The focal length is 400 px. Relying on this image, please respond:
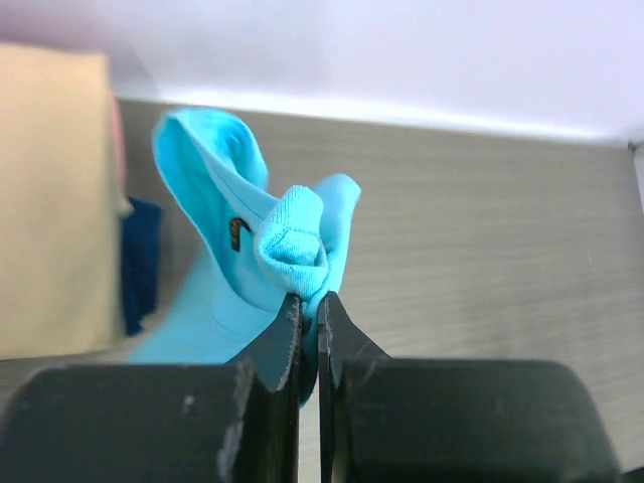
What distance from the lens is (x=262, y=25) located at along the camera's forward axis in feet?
1.142

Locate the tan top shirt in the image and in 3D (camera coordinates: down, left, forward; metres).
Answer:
(50,201), at (-0.029, 0.189, 0.271)

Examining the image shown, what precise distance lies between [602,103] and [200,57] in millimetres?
569

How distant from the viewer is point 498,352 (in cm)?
55.8

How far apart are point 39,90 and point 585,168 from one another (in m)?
0.786

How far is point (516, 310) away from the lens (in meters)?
0.582

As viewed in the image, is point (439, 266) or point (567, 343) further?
point (567, 343)

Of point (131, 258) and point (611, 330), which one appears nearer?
point (131, 258)

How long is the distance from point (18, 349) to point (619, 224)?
872 mm

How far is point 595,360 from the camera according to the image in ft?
2.072

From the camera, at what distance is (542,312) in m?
0.602

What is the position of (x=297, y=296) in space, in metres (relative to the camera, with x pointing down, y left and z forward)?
(0.017, 0.008, 0.129)

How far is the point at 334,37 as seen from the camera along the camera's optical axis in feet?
1.230

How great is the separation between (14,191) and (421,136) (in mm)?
475

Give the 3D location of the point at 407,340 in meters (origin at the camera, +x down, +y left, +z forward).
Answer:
(0.124, -0.107, 0.505)

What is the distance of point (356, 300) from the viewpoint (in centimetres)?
48.5

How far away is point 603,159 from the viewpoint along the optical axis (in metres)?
0.718

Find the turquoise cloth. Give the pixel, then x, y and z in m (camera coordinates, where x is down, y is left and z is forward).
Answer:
(264, 247), at (0.001, 0.020, 0.136)

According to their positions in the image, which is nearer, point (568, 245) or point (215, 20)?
point (215, 20)
